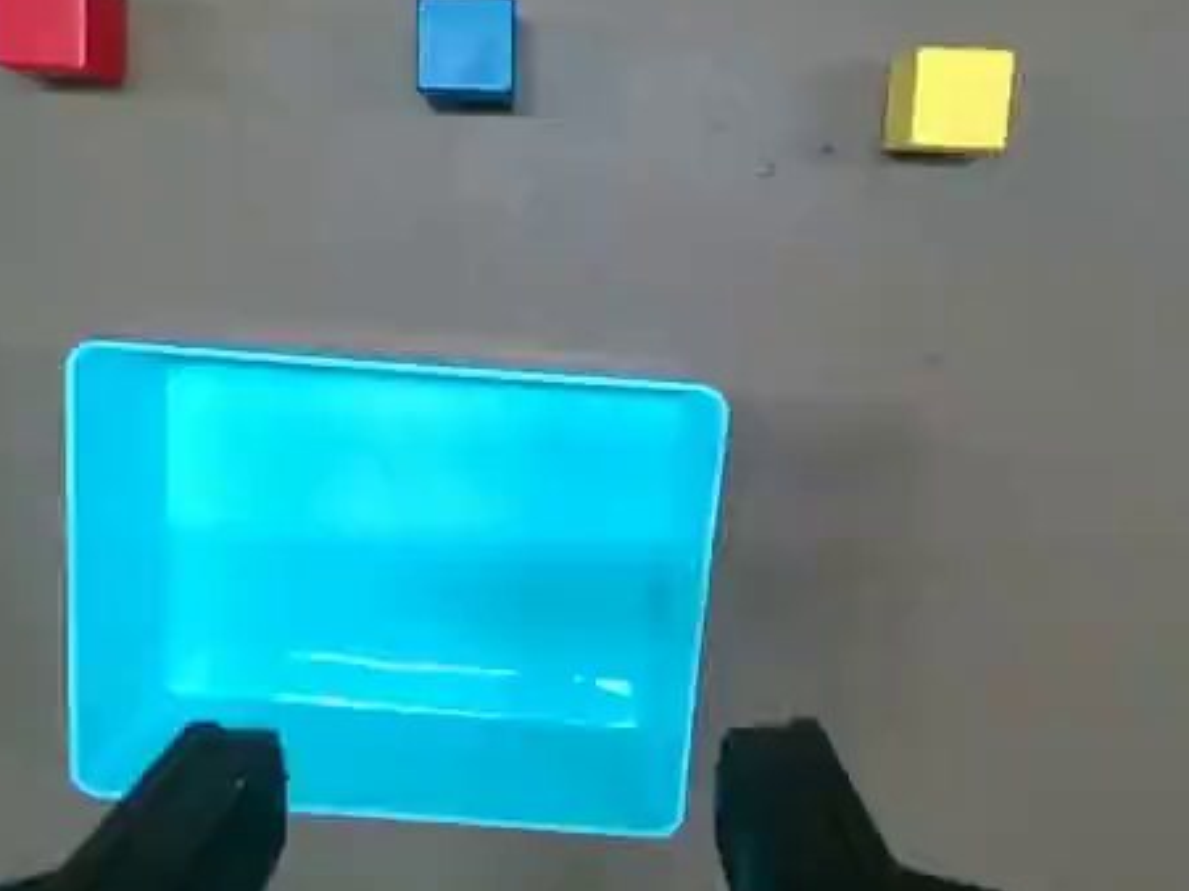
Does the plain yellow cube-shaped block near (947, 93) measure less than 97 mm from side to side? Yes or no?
yes
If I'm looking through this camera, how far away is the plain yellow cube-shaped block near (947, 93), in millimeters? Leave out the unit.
516
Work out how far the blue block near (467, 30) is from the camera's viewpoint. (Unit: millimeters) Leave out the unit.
509
